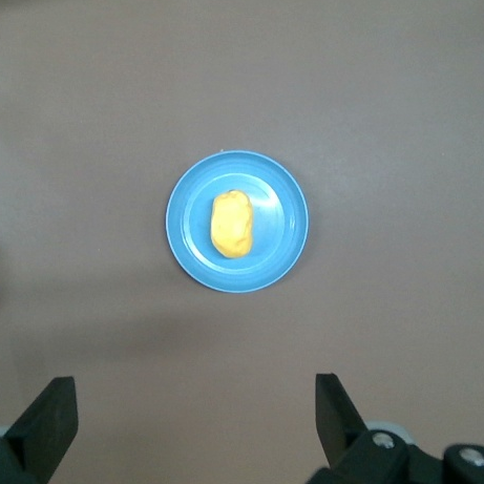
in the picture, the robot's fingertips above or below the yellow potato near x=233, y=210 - Below
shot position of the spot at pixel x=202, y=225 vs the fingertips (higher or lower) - Higher
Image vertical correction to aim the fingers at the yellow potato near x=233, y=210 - Up
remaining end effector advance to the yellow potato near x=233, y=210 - 0.381 m
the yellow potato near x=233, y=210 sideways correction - Right by 0.028 m
